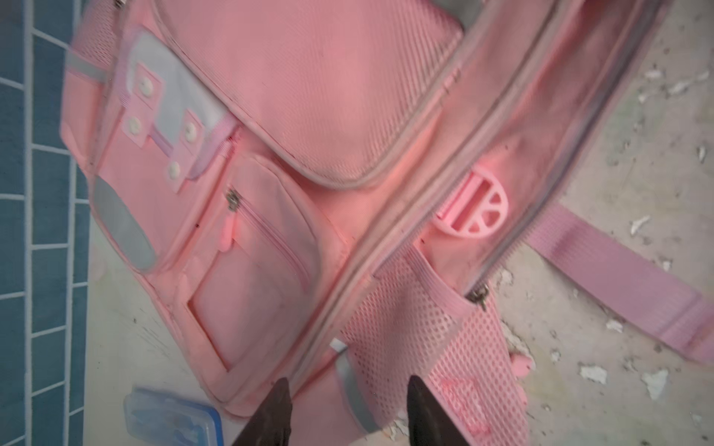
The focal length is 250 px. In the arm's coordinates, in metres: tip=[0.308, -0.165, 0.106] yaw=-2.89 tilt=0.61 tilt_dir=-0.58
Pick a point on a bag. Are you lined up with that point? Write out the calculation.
Bag: pixel (323, 155)
Spot straight below the gripper: (379, 342)
Offset right in the picture ≈ -0.026 m
Offset up in the picture ≈ 0.091 m
Picture right, in the arm's axes = (cos(yaw), sin(yaw)) = (cos(-2.89), sin(-2.89)) = (-0.969, -0.249)
Picture up, in the arm's axes = (-sin(yaw), cos(yaw)) = (0.249, -0.969)
Move = offset right · picture right + offset up · picture up = -0.026 · (-0.969, -0.249) + 0.091 · (0.249, -0.969) = (0.048, -0.082) m
New position = tip + move = (0.308, -0.165) + (0.048, -0.082) = (0.356, -0.247) m
Distance to move = √(0.048² + (-0.082)²) = 0.095 m
Lined up (within 0.02 m)? 0.095 ≥ 0.02, so no
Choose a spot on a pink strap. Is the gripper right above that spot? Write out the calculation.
Pink strap: pixel (643, 293)
Spot straight below the gripper: (379, 342)
Offset right in the picture ≈ 0.127 m
Offset up in the picture ≈ 0.024 m
Picture right, in the arm's axes = (cos(yaw), sin(yaw)) = (cos(-2.89), sin(-2.89)) = (-0.969, -0.249)
Picture up, in the arm's axes = (-sin(yaw), cos(yaw)) = (0.249, -0.969)
Move = offset right · picture right + offset up · picture up = 0.127 · (-0.969, -0.249) + 0.024 · (0.249, -0.969) = (-0.117, -0.055) m
New position = tip + move = (0.308, -0.165) + (-0.117, -0.055) = (0.191, -0.220) m
Distance to move = √((-0.117)² + (-0.055)²) = 0.129 m
Lined up (within 0.02 m)? 0.129 ≥ 0.02, so no
